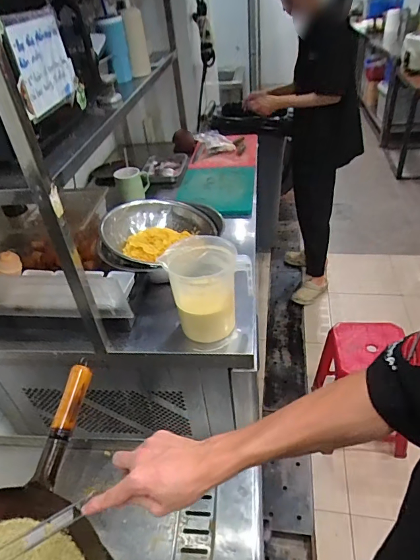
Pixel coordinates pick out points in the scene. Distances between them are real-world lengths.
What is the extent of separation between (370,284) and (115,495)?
1998mm

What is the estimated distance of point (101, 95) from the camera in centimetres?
104.4

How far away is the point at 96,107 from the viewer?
1.081 m

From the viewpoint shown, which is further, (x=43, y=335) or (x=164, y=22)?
(x=164, y=22)

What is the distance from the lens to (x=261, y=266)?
230.8cm

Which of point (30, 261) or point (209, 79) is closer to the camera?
point (30, 261)

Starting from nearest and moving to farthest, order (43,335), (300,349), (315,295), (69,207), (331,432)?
(331,432)
(43,335)
(69,207)
(300,349)
(315,295)

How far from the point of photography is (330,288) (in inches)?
85.95

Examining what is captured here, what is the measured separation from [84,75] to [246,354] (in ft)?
2.566

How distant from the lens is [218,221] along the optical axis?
1234 mm

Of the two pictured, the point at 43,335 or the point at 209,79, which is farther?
the point at 209,79

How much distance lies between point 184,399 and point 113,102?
0.829m

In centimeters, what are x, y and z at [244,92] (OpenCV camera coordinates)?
(22.3, -123.3, 257.8)

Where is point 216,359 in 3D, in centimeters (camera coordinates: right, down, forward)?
(1.6, 18.8, 92.2)

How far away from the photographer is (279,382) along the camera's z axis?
174.1 centimetres

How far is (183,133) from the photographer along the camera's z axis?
1723mm

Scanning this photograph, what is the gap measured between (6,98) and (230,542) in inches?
30.90

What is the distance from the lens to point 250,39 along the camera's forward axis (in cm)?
213.1

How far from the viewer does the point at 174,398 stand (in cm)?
104.1

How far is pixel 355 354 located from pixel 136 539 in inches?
35.40

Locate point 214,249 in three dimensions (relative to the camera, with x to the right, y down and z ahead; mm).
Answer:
(10, -72, 917)

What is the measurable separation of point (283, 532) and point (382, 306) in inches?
47.50

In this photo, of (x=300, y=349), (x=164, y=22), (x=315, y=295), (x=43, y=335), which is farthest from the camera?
(x=315, y=295)
